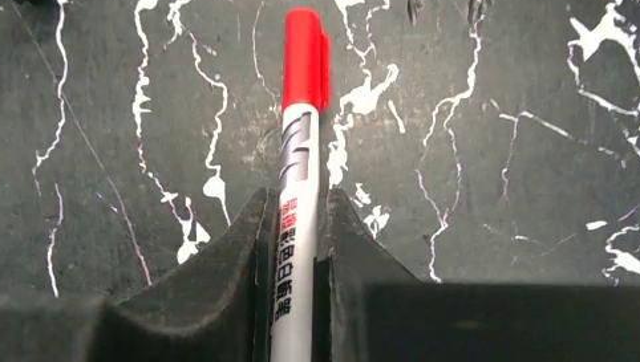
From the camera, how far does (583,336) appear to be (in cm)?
3.2

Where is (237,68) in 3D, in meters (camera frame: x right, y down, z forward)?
(-0.027, -0.037, 0.189)

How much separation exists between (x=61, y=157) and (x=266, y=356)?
11.7 cm

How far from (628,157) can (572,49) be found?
0.131 ft

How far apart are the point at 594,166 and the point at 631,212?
0.02 metres

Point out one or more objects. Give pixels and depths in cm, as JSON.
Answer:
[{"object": "white marker", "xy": [296, 169], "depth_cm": 14.5}]

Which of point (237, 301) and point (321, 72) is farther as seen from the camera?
point (321, 72)

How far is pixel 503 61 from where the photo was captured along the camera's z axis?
0.19 meters

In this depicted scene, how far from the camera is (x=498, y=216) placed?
0.611ft

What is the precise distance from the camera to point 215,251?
0.10 m

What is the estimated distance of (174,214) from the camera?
18.7cm

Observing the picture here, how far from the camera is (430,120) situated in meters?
0.19

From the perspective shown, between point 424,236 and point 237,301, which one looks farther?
point 424,236

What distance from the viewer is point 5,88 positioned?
18.9 centimetres

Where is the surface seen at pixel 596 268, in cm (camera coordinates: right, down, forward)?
(8.9, 2.8, 18.5)

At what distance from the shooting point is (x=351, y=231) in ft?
0.37

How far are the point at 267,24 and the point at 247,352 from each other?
130 millimetres
